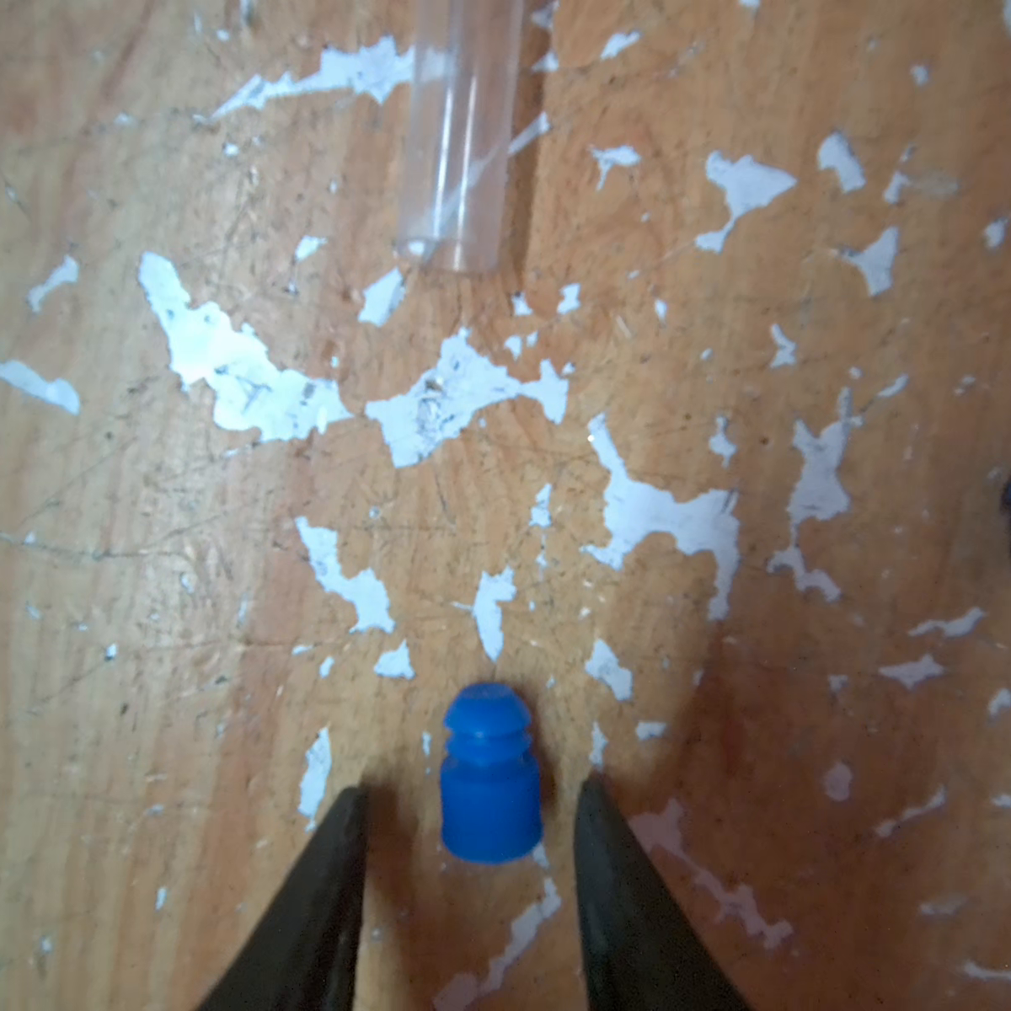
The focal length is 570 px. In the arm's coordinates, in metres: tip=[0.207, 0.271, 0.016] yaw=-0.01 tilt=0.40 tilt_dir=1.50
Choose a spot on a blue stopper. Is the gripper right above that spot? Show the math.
Blue stopper: at (490, 778)
Where the gripper would land: (476, 816)
Error right in the picture ≈ 0.002 m
Error up in the picture ≈ 0.011 m
Picture right, in the arm's axes = (cos(yaw), sin(yaw)) = (cos(-0.01), sin(-0.01)) = (1.000, -0.010)
Picture up, in the arm's axes = (-sin(yaw), cos(yaw)) = (0.010, 1.000)
Move = error right × picture right + error up × picture up = 0.002 × (1.000, -0.010) + 0.011 × (0.010, 1.000) = (0.002, 0.011) m
Target = tip + move = (0.207, 0.271) + (0.002, 0.011) = (0.209, 0.282) m
Distance to move = √(0.002² + 0.011²) = 0.011 m
Lined up (within 0.02 m)? 0.011 < 0.02, so yes
